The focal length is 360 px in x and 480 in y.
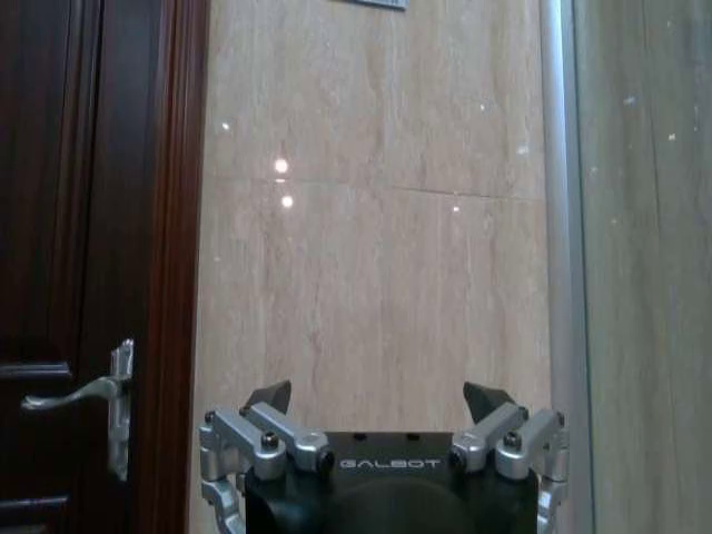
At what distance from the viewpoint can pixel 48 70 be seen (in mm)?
550

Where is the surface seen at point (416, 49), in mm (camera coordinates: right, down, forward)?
(87, -255, 547)

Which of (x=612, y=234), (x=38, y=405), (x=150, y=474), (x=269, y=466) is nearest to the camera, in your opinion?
(x=269, y=466)

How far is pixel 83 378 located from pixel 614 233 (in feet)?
2.662

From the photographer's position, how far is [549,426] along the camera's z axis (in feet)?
0.467

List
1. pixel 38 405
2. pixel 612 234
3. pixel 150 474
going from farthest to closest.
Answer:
1. pixel 612 234
2. pixel 38 405
3. pixel 150 474

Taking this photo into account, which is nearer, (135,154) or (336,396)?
(336,396)

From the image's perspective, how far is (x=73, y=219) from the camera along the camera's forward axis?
53.7cm

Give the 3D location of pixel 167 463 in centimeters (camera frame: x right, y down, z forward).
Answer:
(-22.6, 16.9, 42.0)

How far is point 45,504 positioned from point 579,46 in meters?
0.927

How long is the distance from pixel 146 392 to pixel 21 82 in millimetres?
426

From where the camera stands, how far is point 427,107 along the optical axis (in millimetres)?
542

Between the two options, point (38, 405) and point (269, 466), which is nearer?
point (269, 466)

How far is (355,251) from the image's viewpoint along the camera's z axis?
1.650 feet

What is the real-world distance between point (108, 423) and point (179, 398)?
0.176 meters

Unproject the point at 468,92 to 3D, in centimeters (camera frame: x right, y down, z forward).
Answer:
(17.0, -20.9, 55.6)

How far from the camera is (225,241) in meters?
0.475

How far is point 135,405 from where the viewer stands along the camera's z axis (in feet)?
1.442

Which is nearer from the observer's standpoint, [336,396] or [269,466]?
[269,466]

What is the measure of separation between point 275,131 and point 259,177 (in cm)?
5.4

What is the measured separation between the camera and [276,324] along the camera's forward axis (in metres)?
0.477

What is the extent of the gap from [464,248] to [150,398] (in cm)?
44.2

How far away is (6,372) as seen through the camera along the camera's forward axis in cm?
50.0
